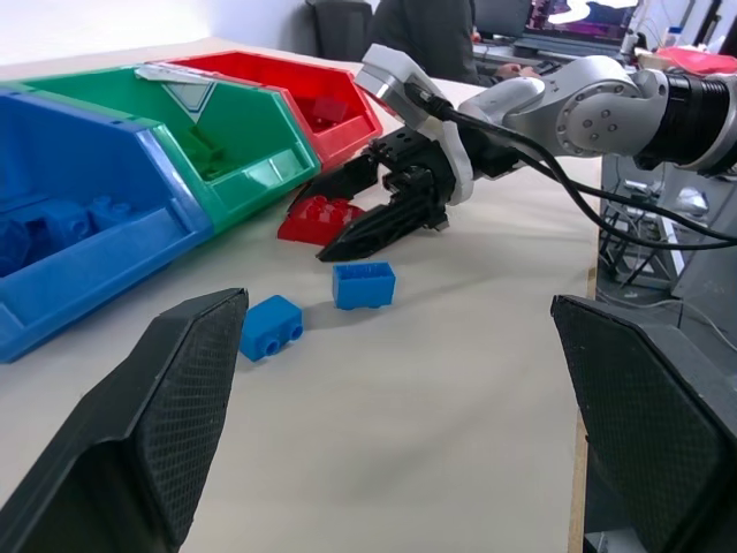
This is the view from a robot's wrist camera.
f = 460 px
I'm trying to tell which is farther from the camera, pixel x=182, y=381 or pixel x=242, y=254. pixel x=242, y=254
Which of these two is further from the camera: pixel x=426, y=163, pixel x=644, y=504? pixel x=426, y=163
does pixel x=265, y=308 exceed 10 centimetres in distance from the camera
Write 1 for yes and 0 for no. 1
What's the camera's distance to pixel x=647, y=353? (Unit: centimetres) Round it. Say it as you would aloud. seven centimetres
